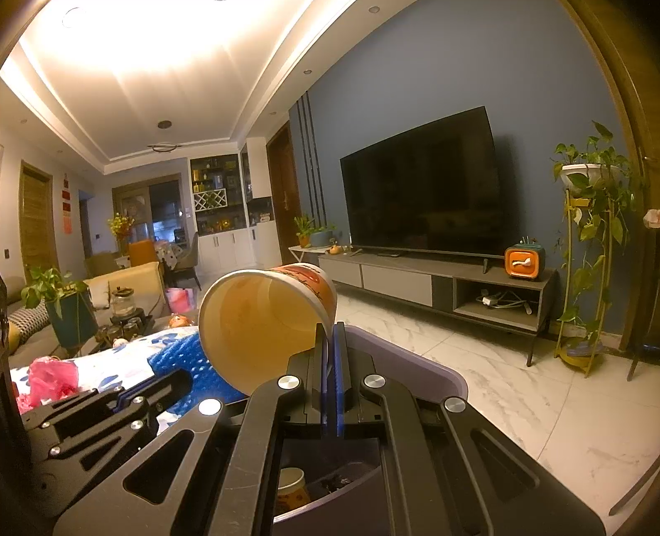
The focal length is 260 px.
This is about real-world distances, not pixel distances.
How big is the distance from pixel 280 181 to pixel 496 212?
3585 mm

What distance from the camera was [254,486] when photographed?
0.040m

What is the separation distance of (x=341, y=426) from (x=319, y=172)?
3045mm

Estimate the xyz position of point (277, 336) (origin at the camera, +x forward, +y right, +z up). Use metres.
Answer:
(0.142, -0.030, -0.039)

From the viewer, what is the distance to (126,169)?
3.499m

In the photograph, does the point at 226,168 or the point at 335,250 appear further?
the point at 226,168

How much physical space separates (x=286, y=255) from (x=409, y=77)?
3.386 metres

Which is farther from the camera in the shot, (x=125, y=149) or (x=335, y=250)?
(x=125, y=149)

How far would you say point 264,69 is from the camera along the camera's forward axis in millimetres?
2261

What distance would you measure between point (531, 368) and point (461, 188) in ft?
3.344

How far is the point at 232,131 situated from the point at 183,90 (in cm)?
181.0

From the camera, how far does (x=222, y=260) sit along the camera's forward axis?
464.6 centimetres

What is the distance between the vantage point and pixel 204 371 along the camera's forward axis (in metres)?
0.147

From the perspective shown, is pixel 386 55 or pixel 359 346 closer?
pixel 359 346

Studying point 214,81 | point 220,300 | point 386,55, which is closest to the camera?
point 220,300

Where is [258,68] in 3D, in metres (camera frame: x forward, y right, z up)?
(2.241, -0.830, 2.318)

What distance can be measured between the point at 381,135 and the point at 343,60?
1056 millimetres

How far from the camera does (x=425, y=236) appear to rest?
1608mm

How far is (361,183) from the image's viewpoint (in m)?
2.018

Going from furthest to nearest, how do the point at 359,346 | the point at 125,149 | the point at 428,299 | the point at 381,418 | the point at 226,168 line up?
the point at 226,168, the point at 125,149, the point at 428,299, the point at 359,346, the point at 381,418

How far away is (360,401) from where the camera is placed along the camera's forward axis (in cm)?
7.5

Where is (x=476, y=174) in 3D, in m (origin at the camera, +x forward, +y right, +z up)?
(1.163, 0.788, 0.506)

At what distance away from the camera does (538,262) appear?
83.1 centimetres
